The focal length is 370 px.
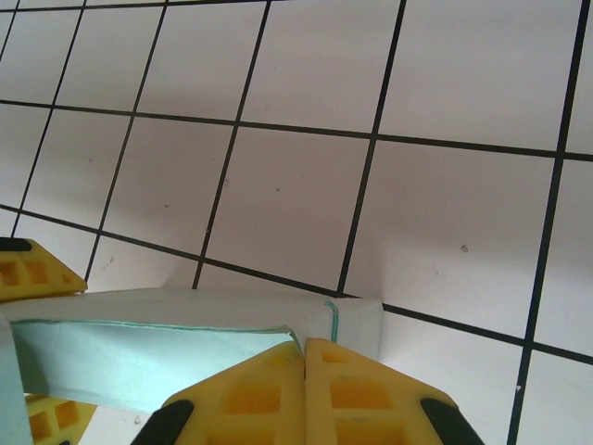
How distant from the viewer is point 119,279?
0.276 meters

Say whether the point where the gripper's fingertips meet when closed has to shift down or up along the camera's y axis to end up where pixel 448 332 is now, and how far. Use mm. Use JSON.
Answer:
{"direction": "down", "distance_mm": 23}

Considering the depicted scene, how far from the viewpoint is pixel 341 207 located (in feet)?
0.746

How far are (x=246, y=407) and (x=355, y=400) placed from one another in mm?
22

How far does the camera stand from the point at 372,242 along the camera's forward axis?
21.8cm

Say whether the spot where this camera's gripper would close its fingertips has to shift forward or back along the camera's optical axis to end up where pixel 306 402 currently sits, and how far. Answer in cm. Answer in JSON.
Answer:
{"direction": "back", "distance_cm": 3.0}

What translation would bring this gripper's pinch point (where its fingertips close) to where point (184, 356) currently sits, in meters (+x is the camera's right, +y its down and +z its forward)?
(-0.038, 0.007, 0.023)

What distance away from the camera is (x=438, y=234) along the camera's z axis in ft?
0.676

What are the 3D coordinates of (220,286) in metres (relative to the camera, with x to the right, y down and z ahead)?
(-0.051, 0.041, 0.246)

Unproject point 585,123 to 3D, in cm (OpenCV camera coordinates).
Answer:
(15.2, -5.4, 19.1)

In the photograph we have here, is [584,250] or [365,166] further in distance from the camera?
[365,166]

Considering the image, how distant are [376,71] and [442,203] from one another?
0.096 meters

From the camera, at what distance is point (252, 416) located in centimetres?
5.9

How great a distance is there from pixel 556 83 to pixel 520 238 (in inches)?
3.47

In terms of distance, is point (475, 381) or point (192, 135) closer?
point (475, 381)

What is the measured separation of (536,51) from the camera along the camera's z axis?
20.5 centimetres

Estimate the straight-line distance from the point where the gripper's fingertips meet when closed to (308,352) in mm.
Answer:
13

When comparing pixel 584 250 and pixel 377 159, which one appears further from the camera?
pixel 377 159

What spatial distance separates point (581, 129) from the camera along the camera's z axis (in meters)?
0.191

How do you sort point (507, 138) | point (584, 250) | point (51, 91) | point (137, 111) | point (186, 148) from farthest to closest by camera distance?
1. point (51, 91)
2. point (137, 111)
3. point (186, 148)
4. point (507, 138)
5. point (584, 250)

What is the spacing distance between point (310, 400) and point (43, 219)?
337 millimetres

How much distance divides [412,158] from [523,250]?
0.078 metres

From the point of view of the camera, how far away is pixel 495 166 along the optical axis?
0.662 feet

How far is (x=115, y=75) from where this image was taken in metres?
0.315

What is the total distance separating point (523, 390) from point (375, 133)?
0.526 feet

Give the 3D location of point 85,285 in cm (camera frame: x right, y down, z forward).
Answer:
(-10.8, 3.0, 18.7)

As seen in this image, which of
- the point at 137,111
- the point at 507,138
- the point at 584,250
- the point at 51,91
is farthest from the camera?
the point at 51,91
